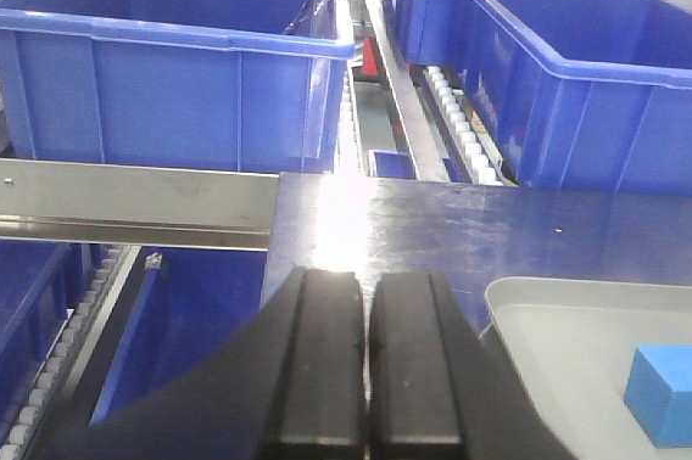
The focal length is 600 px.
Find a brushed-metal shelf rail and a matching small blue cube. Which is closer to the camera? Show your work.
Brushed-metal shelf rail: pixel (123, 209), depth ~ 65.2 cm
Matching small blue cube: pixel (680, 393), depth ~ 29.4 cm
Compare the depths: 29.4 < 65.2
Closer: matching small blue cube
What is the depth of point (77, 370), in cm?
120.8
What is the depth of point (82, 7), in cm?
76.7
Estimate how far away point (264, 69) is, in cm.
58.1
